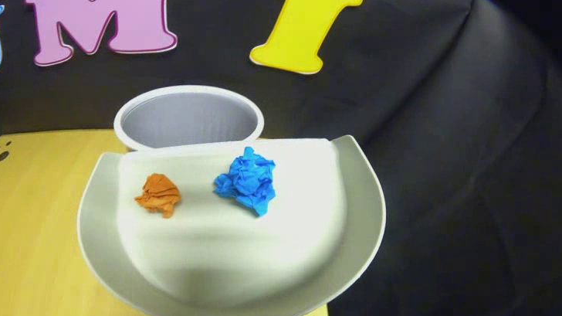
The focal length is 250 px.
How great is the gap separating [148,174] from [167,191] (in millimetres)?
25

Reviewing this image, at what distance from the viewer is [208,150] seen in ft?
0.602

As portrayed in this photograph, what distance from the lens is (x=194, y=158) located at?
0.179 m

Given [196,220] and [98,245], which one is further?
[196,220]

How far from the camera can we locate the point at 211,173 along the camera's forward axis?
17.4cm

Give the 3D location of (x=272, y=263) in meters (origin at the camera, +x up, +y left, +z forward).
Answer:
(-0.073, 0.004, 0.141)

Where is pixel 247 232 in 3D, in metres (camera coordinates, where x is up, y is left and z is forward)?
(-0.055, 0.021, 0.151)

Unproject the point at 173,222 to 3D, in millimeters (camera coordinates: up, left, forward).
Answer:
(-48, 72, 149)

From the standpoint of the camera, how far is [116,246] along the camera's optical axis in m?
0.125

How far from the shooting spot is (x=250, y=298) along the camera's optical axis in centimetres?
12.2

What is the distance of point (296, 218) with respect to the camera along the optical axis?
162 millimetres

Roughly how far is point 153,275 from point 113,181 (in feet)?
0.288

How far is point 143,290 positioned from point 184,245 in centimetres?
4.5

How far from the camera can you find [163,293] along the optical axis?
111 millimetres

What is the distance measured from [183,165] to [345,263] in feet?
0.451

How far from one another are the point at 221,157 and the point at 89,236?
0.114m

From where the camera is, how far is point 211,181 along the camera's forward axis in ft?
0.559

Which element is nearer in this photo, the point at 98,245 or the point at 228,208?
the point at 98,245

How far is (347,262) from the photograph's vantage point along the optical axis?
0.133 meters

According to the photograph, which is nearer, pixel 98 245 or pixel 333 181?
pixel 98 245
